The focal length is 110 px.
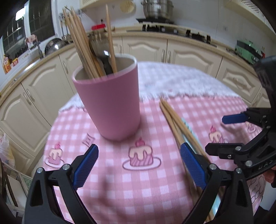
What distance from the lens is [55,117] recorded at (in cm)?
86.7

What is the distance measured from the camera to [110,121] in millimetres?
131

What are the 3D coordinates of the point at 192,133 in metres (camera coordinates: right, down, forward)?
(0.096, 0.033, 0.171)

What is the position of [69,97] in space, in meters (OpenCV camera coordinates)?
(-0.748, -0.190, 0.960)

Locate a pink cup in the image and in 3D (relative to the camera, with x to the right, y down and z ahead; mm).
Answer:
[110,103], at (-30, -12, 110)

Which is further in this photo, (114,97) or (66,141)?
(66,141)

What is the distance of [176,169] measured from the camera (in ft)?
0.44

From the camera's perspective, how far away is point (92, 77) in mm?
128

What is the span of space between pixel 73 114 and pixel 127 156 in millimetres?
155

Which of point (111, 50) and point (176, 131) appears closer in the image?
point (111, 50)

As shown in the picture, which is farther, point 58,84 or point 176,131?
point 58,84

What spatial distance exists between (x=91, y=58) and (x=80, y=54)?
1.8 cm

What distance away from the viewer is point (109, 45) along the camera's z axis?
126 millimetres

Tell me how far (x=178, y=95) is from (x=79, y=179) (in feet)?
0.79

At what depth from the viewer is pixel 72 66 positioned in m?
0.83

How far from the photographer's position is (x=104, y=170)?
13.4 centimetres

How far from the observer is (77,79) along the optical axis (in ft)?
0.35

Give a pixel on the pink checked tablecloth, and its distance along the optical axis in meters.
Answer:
[138, 186], 0.120 meters
